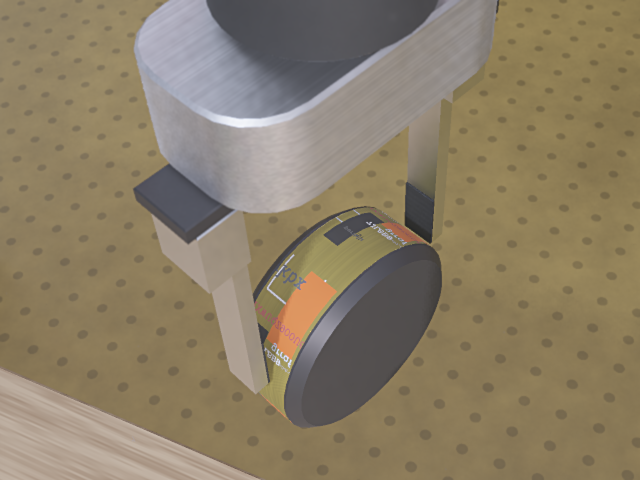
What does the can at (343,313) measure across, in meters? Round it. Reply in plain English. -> The width of the can at (343,313) is 0.08 m.
